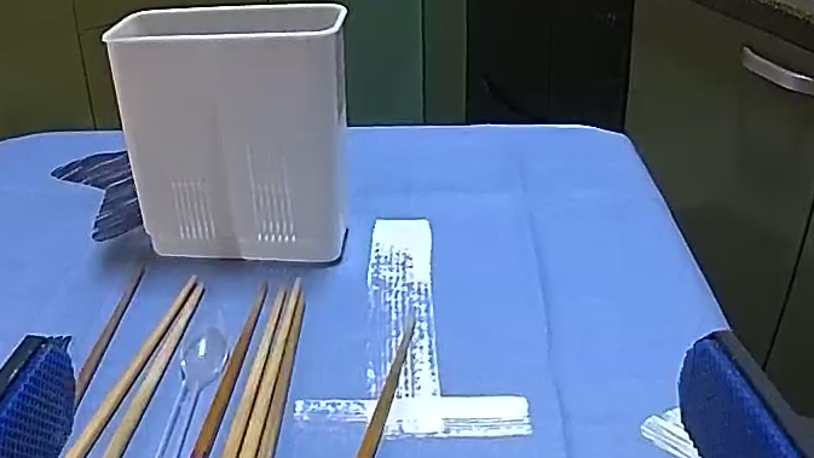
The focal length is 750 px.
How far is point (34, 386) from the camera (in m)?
0.095
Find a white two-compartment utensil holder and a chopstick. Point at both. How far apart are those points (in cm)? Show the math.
White two-compartment utensil holder: pixel (229, 94), depth ≈ 43.8 cm
Chopstick: pixel (376, 428), depth ≈ 35.5 cm
Offset across the image ≈ 19.3 cm
Depth offset = 43.8 - 35.5 = 8.3 cm
Straight-line distance = sqrt(offset across the image^2 + depth offset^2) = sqrt(19.3^2 + 8.3^2) = 21.0 cm
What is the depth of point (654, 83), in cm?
104.9
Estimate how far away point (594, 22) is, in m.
1.179
